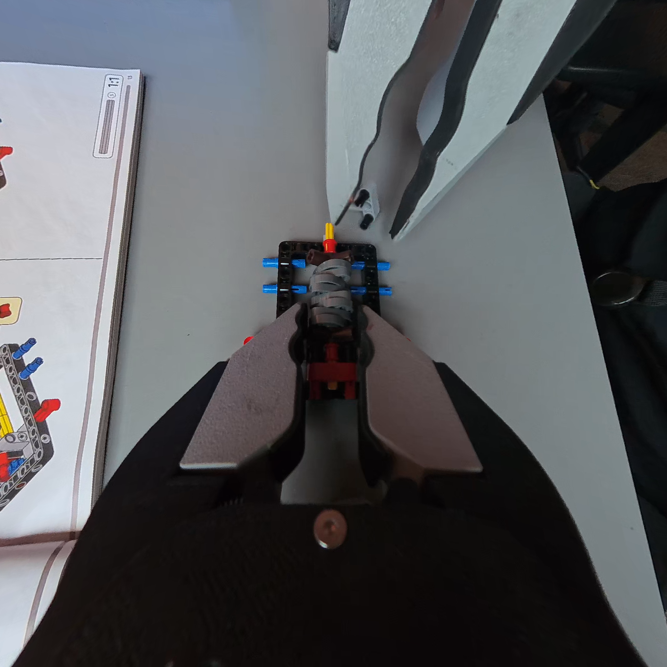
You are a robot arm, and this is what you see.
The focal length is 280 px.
true distance the grey worm gear near (330, 289) to the grey table near (216, 215): 9.1 centimeters
range point (68, 384) to point (519, 300): 24.9 centimeters
the grey worm gear near (330, 289) z-depth: 13.2 centimeters
the grey table near (216, 215) distance from viewpoint: 16.7 centimeters
point (107, 135) depth (from camera): 16.7 centimeters
